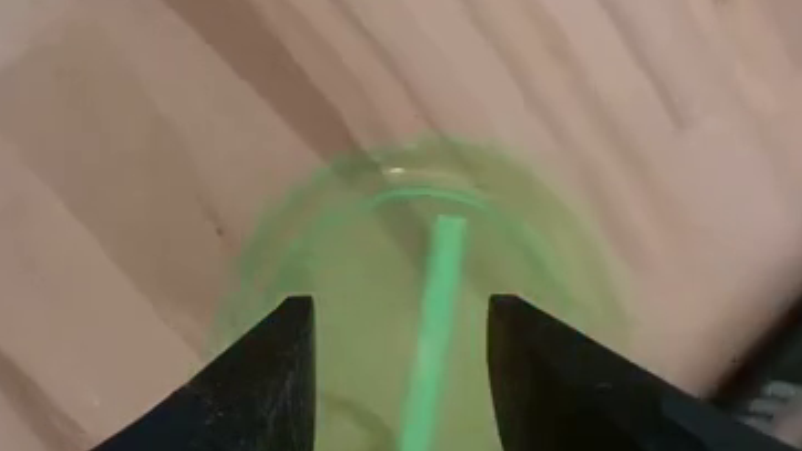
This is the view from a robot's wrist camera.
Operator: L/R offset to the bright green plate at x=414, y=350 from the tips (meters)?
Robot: 0.016 meters right, approximately.
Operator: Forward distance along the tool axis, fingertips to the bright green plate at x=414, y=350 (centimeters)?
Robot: 13.3 centimeters ahead.
